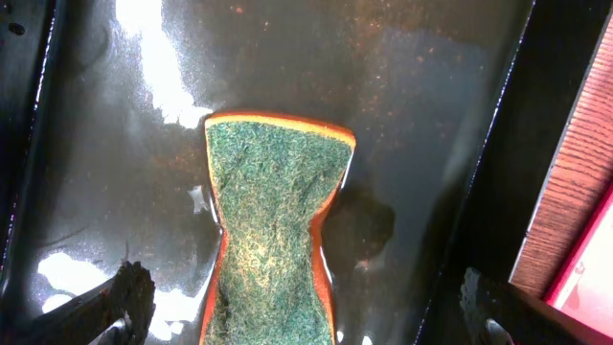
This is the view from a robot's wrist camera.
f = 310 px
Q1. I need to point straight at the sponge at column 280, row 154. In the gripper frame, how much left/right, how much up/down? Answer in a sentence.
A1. The in-plane displacement from the gripper axis to the sponge at column 280, row 154 amounts to 9 millimetres to the left and 28 millimetres up.

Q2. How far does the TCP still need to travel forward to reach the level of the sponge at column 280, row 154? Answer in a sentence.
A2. The forward offset of the sponge at column 280, row 154 from the gripper's fingertips along the gripper's pointing direction is 34 millimetres.

